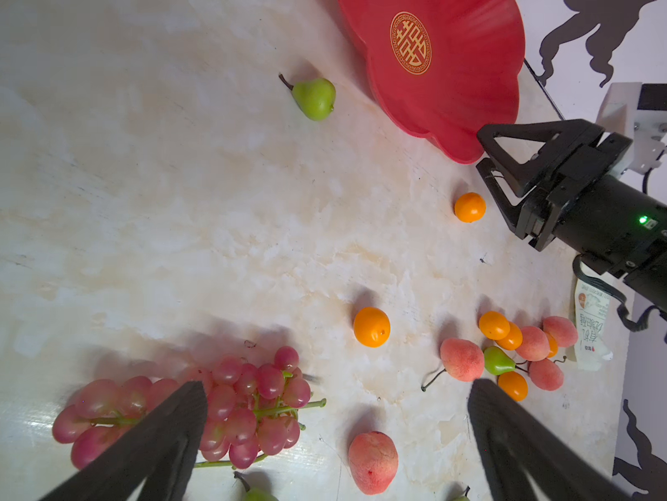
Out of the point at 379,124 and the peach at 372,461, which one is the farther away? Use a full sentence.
Of the point at 379,124 and the peach at 372,461, the more remote from the camera is the point at 379,124.

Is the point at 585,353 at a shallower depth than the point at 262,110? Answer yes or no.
no

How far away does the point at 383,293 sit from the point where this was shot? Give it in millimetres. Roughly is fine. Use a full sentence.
Measured from the camera, the point at 383,293 is 281mm away.

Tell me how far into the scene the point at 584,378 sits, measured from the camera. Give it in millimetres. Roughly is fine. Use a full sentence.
The point at 584,378 sits 514mm from the camera.

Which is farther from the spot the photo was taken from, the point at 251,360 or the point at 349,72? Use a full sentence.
Checking the point at 251,360 against the point at 349,72, the farther from the camera turns out to be the point at 349,72.

